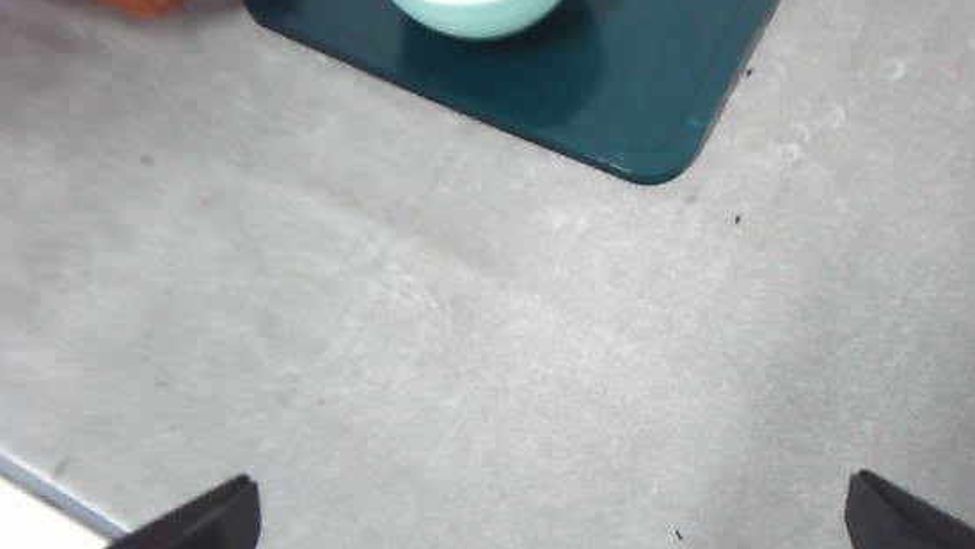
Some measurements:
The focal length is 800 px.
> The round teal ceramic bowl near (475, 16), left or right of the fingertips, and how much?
left 0.037m
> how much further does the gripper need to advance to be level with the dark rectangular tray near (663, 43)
0.341m
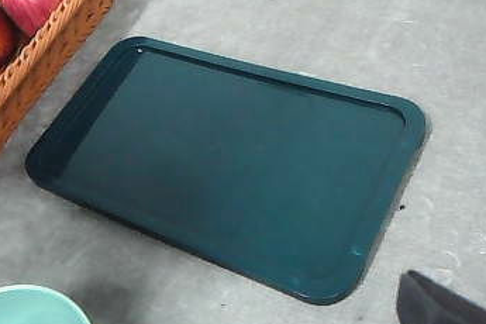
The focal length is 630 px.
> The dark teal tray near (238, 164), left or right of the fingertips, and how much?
right 0.053m
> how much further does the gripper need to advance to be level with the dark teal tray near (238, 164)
0.313m
